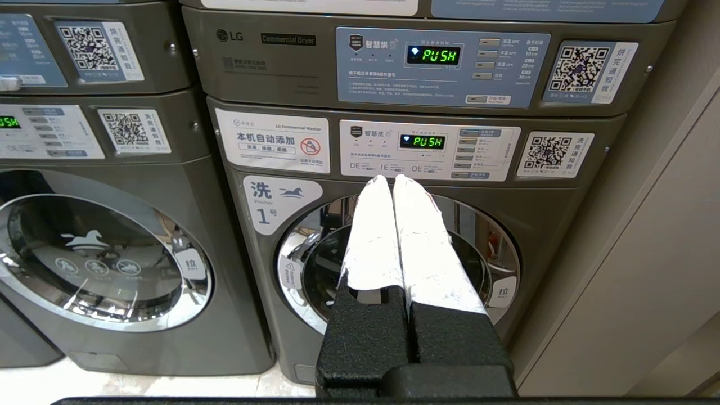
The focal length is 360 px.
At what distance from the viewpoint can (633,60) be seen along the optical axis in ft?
1.620

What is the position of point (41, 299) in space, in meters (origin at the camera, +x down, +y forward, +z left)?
(0.247, 0.929, 0.816)

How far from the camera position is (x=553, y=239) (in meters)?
0.725

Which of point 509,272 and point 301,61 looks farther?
point 509,272

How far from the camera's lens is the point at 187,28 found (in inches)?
20.77

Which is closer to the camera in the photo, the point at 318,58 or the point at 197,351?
the point at 318,58

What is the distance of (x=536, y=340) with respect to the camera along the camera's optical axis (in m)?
0.967

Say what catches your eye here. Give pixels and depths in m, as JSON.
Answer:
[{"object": "dryer panel", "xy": [438, 68], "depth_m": 0.501}, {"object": "washer panel", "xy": [428, 149], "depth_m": 0.587}]

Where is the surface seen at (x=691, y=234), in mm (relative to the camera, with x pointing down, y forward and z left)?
(57, 659, -600)

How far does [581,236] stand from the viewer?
29.54 inches

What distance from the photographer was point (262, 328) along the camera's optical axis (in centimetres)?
108.6

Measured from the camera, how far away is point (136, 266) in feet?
2.839

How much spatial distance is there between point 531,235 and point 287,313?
603mm

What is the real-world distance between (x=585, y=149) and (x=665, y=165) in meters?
0.135

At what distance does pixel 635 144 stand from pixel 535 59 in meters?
0.270

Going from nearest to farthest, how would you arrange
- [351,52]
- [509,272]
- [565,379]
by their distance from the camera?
[351,52] < [509,272] < [565,379]

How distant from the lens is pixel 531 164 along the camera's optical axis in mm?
604

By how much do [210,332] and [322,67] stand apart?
0.850m
